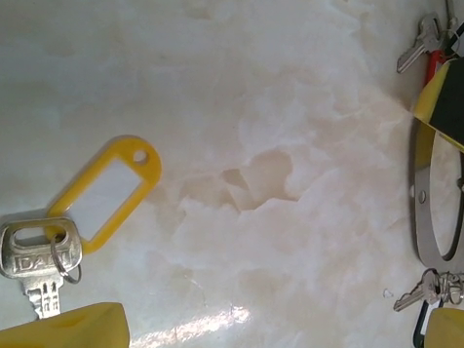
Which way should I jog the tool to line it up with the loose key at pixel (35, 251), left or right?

left

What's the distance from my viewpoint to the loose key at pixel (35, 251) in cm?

12.9 centimeters

